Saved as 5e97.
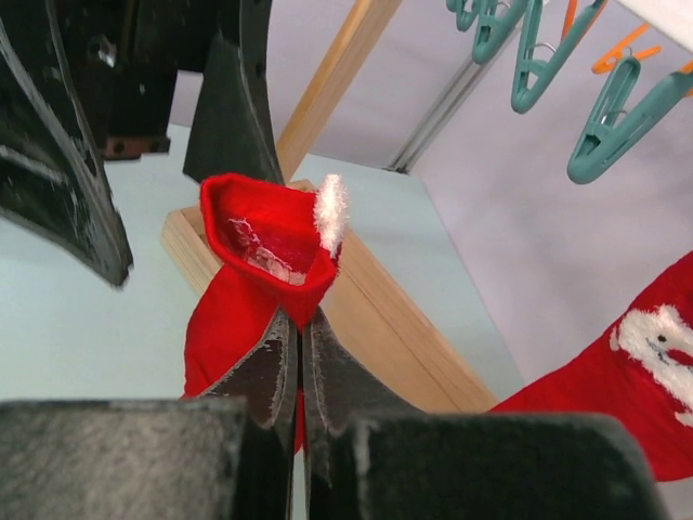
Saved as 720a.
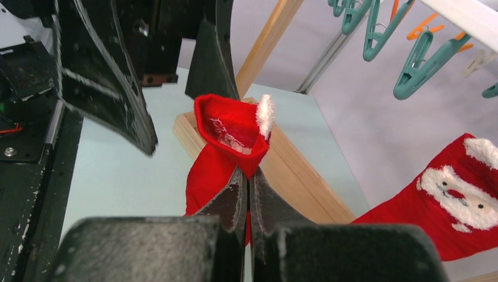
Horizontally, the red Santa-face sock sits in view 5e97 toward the right.
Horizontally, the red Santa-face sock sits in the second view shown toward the right.
